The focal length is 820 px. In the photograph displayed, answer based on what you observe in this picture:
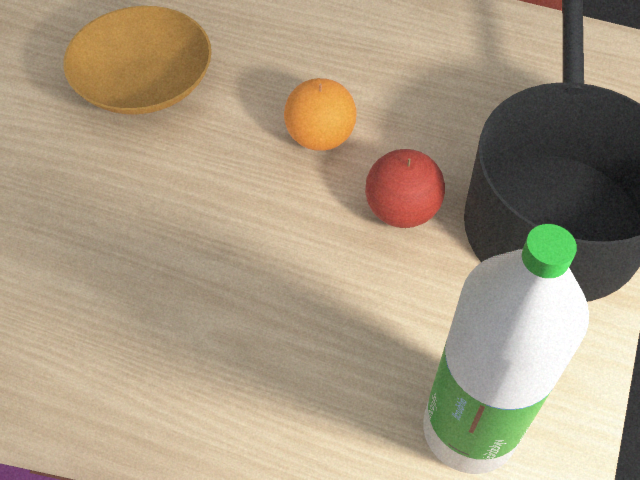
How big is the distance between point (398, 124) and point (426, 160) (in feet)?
0.443

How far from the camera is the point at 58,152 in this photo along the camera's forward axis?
936 mm

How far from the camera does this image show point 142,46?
3.344ft

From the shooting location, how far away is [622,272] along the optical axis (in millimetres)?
794

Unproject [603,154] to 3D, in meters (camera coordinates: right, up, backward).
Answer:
(0.312, 0.094, -0.899)

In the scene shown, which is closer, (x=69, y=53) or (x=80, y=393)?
(x=80, y=393)

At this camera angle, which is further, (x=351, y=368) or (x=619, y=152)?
(x=619, y=152)

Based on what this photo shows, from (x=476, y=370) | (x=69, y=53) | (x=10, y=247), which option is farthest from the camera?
(x=69, y=53)

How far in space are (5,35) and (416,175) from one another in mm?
578

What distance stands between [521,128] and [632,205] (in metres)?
0.149

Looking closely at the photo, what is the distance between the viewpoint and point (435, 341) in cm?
80.6

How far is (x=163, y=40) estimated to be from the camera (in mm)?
1018

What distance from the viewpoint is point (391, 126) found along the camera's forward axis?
960 mm

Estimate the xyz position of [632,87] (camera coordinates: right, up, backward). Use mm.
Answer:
(382, 186, -996)

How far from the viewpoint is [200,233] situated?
0.875 meters

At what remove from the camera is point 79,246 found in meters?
0.865

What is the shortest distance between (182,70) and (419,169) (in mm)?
348
